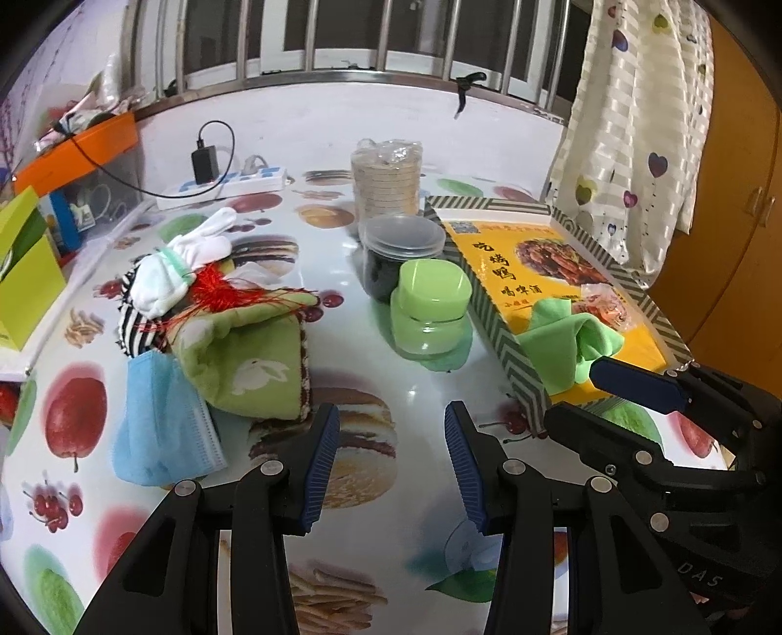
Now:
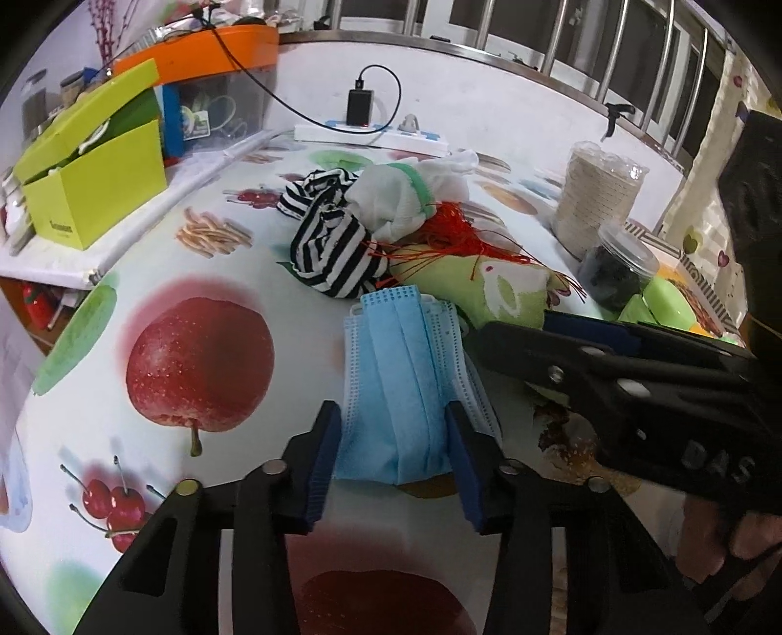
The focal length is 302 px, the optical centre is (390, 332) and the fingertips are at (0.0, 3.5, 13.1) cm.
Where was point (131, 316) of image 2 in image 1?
[45, 398]
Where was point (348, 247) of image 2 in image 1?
[127, 329]
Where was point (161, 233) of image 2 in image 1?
[59, 331]
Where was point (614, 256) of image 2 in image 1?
[374, 250]
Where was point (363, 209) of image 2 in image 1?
[135, 299]
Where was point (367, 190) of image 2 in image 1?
[139, 282]
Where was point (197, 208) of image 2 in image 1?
[76, 308]
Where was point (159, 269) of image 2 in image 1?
[56, 363]
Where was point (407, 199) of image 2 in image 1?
[165, 279]
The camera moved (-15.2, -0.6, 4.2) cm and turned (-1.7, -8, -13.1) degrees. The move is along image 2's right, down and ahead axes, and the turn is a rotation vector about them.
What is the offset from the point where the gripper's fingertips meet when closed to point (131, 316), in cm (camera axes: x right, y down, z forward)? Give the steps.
Match in image 1: (45, 398)
Lens distortion: too large to triangulate
Depth: about 12.9 cm
Right of the camera: about -15.2 cm
Down from the camera: about -0.9 cm
From the fingertips = (right, down, depth) - fingertips = (-15.2, -0.9, 12.9) - (0.0, 3.5, 13.1) = (-15.2, -4.4, -0.2) cm
Between the fingers? no
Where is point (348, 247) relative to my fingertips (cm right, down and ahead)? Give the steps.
Match in image 1: (127, 329)
Lens distortion: too large to triangulate
Depth: about 15.2 cm
Right of the camera = (x - centre x) * depth / focal length = (348 - 390) * 15.2 / 302 = -2.1 cm
Down from the camera = (y - centre y) * depth / focal length = (247 - 332) * 15.2 / 302 = -4.3 cm
From the fingertips = (right, down, depth) - fingertips = (-2.1, -4.3, 15.2) - (0.0, 3.5, 13.1) = (-2.1, -7.8, 2.1) cm
Between the fingers? no
